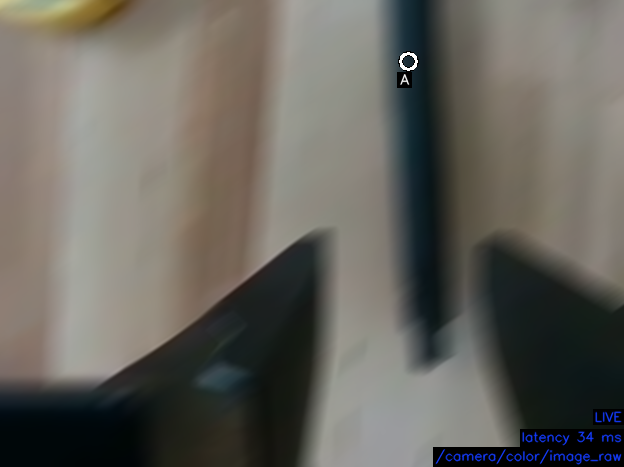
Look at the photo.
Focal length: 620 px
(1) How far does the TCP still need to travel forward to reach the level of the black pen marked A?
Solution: 2.4 cm
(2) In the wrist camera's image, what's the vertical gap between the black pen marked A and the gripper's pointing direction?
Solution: 3.2 cm up
